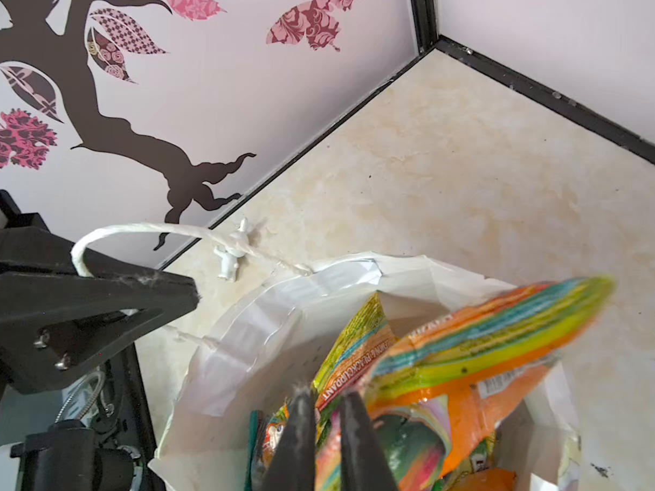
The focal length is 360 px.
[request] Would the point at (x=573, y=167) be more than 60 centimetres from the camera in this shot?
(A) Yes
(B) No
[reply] B
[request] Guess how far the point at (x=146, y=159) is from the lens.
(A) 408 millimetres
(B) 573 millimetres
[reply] B
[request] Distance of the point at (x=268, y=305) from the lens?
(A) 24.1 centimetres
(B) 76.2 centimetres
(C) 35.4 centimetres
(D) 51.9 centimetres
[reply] A
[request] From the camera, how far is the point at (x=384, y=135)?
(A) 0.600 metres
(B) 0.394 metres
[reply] A
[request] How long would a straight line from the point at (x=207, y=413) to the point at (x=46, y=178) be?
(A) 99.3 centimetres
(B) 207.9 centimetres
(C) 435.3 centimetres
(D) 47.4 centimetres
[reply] D
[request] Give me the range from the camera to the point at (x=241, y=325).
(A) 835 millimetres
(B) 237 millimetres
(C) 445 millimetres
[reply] B
